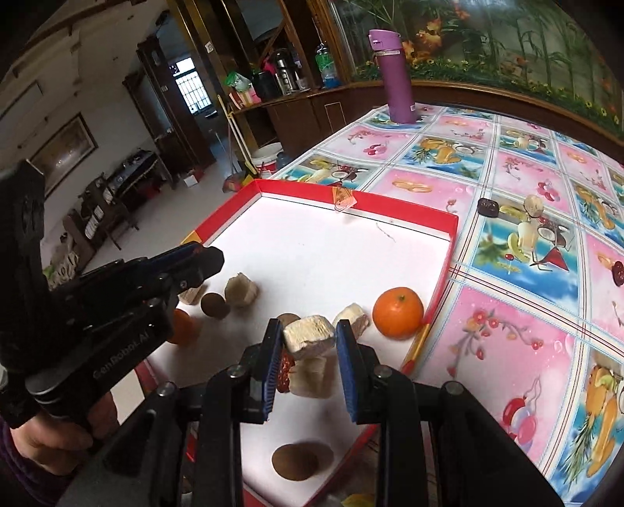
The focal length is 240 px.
Q: how far behind the spot at (328, 210), depth-wise, is the spot at (273, 89)? I need it in inches. A rough figure will do. Use a full sentence.
A: The depth of the spot at (273, 89) minus the depth of the spot at (328, 210) comes out to 43 inches.
Q: Work out how far the spot at (413, 77) is from the camera's viewpoint. I need it in inches. A rough figure will do. Use a full sentence.
A: Along the camera's viewing axis, the spot at (413, 77) is 35 inches out.
Q: Depth ordering question: the spot at (279, 235) in front of the spot at (318, 298) relative to the camera?
A: no
Q: So how far away from us is the spot at (493, 153) in this picture? I need it in inches. A rough figure will do. Use a full sentence.
A: The spot at (493, 153) appears at a camera distance of 11 inches.
Q: How far is the spot at (413, 77) away from the spot at (273, 89)? I need it in inches. A rough figure will do. Reply in plain English.
A: Straight-line distance, the spot at (413, 77) to the spot at (273, 89): 38 inches.
Q: how far is the spot at (493, 153) from the spot at (318, 298) in real life
I need it in inches. A rough figure will do. Use a full sentence.
A: The straight-line distance between the spot at (318, 298) and the spot at (493, 153) is 14 inches.
Q: What's the z-distance of the spot at (107, 201) from the camera? I need it in inches. A rough figure will do. Use a full sentence.
A: Relative to the camera, the spot at (107, 201) sits at a depth of 86 inches.
